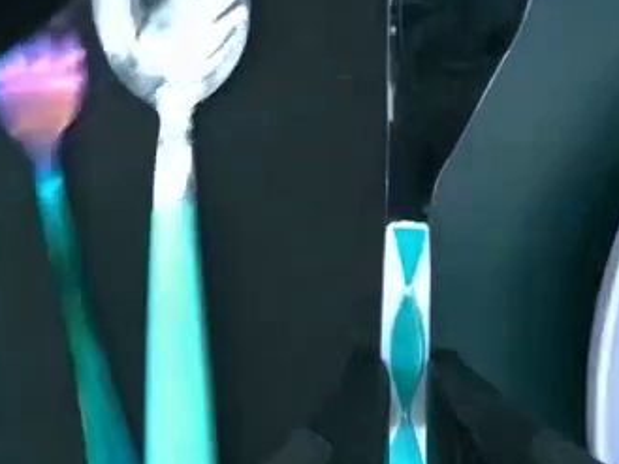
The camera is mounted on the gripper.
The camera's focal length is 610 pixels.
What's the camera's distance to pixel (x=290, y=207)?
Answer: Approx. 181 millimeters.
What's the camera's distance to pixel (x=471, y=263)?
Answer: Approx. 189 millimeters.
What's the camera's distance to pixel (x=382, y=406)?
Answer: Approx. 80 millimeters.
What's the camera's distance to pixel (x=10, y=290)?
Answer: Approx. 184 millimeters.
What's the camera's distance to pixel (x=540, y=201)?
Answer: Approx. 188 millimeters.
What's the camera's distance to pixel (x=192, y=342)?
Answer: Approx. 180 millimeters.
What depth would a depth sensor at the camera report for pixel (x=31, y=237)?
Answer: Approx. 183 millimeters.
